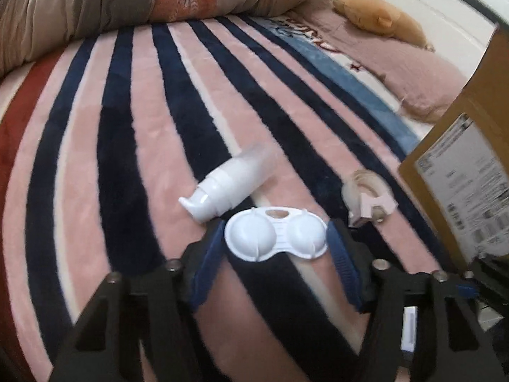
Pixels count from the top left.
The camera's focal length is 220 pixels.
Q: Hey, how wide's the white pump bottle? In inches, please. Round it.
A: 1 inch
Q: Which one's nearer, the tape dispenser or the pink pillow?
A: The tape dispenser
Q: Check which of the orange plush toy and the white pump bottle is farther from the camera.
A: The orange plush toy
